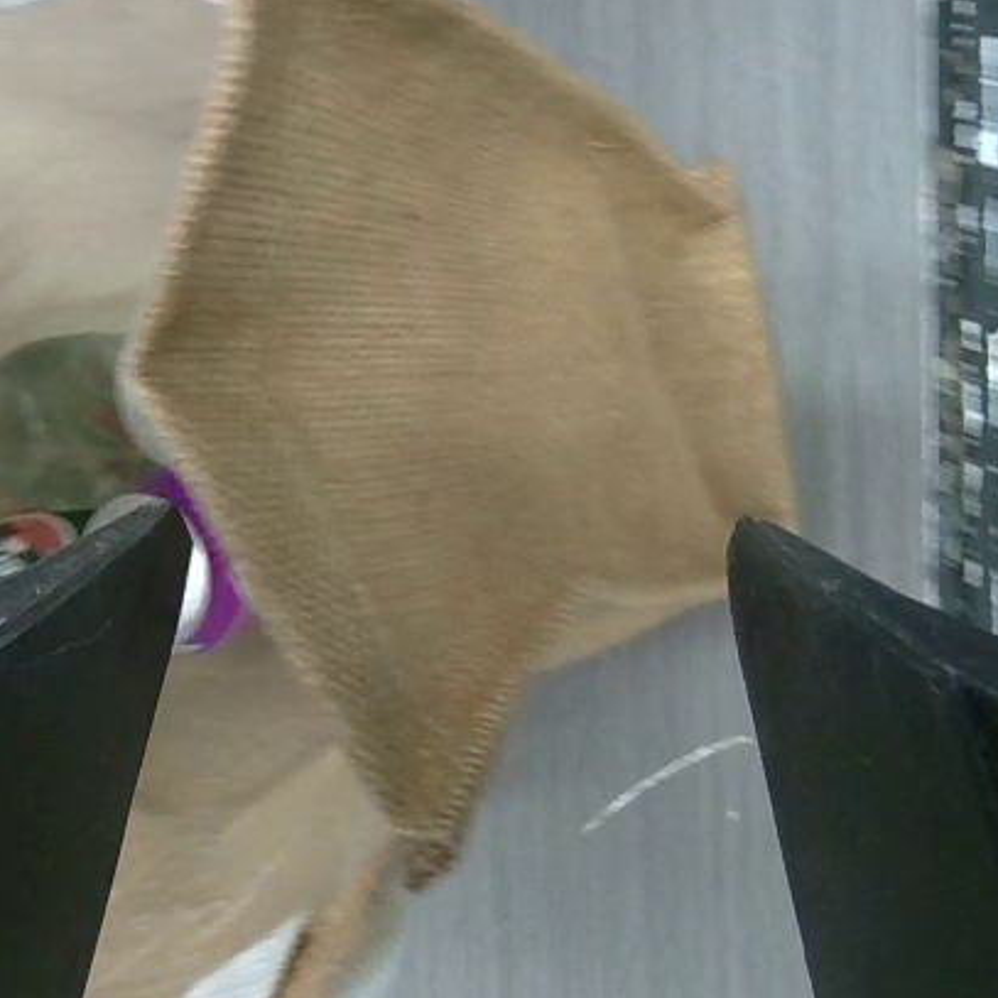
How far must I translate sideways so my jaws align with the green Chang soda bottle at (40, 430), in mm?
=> Left: 139 millimeters
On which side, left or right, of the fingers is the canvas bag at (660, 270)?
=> Right
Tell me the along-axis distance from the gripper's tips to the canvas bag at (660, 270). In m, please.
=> 0.159 meters
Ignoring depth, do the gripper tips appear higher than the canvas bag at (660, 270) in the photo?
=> No
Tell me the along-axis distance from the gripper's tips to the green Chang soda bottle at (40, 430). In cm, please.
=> 11.6 centimeters
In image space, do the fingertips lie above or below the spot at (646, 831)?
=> Above
